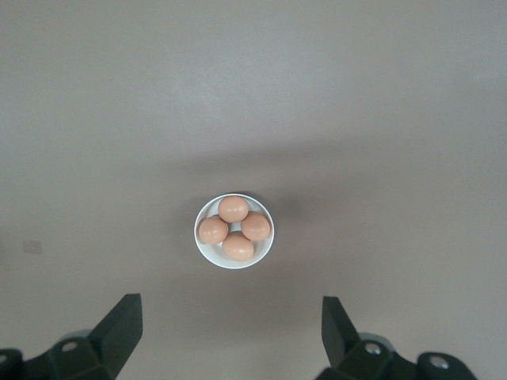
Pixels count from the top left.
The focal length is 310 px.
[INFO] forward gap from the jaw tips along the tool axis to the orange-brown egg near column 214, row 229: 29.0 centimetres
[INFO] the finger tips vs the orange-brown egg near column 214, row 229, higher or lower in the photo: Lower
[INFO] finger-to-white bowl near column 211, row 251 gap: 31.8 centimetres
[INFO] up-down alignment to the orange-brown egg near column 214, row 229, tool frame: 3.1 centimetres down
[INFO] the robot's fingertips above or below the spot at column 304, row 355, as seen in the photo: Above
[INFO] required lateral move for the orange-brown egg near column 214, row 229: Left
